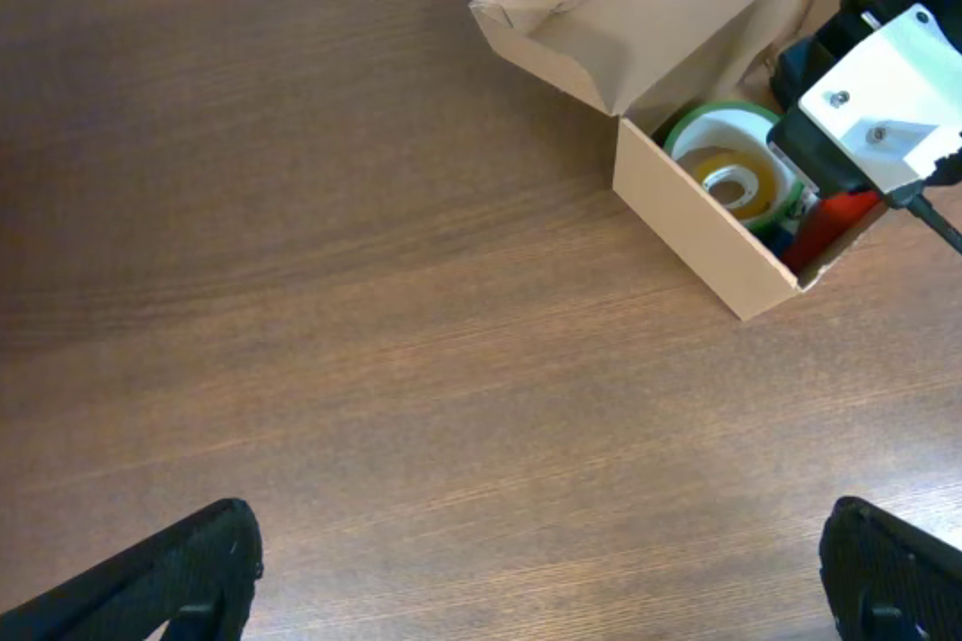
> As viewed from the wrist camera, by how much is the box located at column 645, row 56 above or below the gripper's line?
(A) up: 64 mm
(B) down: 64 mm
A
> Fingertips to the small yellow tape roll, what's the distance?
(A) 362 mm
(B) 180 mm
A
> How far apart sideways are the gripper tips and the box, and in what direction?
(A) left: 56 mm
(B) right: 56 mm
B
